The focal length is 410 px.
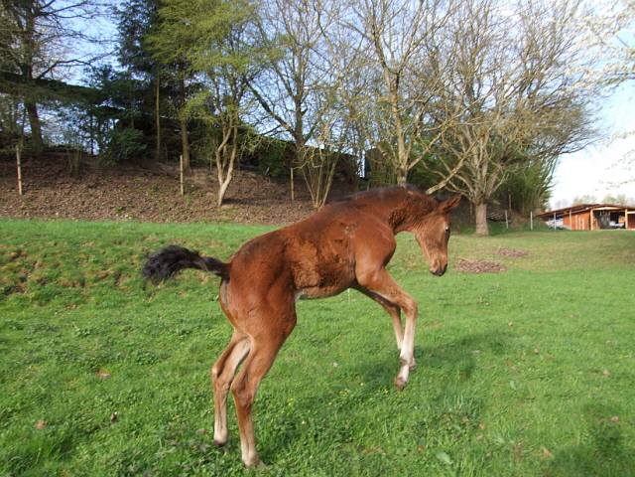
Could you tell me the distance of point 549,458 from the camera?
3582 millimetres

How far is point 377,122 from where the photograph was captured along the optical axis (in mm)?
19656

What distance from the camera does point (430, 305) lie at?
9.95m

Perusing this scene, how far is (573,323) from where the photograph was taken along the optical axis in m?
8.43

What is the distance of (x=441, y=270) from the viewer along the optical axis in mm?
4945

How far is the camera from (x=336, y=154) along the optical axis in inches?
1155

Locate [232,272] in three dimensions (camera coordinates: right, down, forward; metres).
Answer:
(-0.78, 0.31, 3.76)

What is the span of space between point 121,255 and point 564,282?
14.1 meters

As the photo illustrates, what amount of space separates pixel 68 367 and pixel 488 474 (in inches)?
195

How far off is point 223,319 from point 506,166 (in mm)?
25803

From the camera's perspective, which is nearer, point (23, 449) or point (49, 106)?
point (23, 449)

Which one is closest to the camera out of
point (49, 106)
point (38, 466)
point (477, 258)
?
point (38, 466)

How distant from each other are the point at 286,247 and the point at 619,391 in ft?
14.6

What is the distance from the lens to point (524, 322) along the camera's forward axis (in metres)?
8.44

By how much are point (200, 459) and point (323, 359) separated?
279 cm

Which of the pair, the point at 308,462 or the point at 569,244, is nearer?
the point at 308,462

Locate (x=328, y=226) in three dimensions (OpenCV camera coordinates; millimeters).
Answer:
(119, -129, 4266)

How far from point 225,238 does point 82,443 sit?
10694 mm

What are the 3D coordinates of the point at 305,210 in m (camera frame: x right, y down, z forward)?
(-0.84, -1.91, 27.67)

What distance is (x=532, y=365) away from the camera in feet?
19.0

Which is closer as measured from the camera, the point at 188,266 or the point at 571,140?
the point at 188,266

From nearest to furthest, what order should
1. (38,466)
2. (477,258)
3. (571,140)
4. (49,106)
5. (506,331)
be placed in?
(38,466)
(506,331)
(477,258)
(49,106)
(571,140)

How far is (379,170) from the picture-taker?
34.1m
